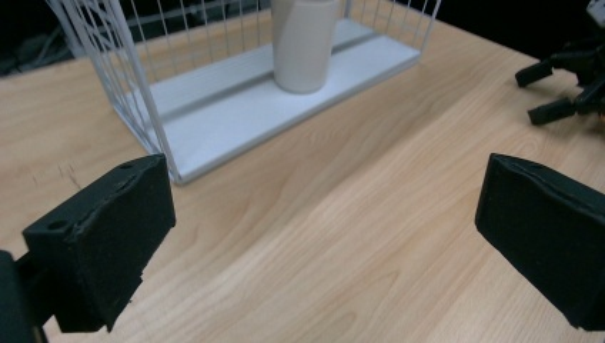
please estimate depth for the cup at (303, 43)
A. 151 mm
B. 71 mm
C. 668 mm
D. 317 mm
D
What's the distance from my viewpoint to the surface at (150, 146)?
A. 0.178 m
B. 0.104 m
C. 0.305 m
C
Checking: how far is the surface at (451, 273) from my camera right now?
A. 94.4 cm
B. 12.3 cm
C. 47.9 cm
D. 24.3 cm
D
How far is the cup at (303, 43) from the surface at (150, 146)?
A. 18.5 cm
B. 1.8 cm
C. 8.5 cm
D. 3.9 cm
A
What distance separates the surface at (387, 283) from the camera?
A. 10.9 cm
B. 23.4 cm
B
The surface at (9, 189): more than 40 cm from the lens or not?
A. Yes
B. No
B
